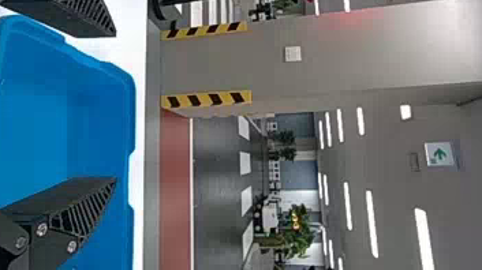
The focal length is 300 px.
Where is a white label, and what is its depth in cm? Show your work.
Position in the image: (440, 157)
Edges: (440, 142), (440, 165)
Apparent size = 165 - 142 = 23 px
True size ≈ 22.5 cm
Distance = focal length × true size / apparent size = 300 × 22.5 / 23 = 293.5 cm
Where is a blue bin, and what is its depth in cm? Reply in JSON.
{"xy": [53, 116], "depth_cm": 40.3}
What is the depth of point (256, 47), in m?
2.519
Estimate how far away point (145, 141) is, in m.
2.300
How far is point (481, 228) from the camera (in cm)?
260.2
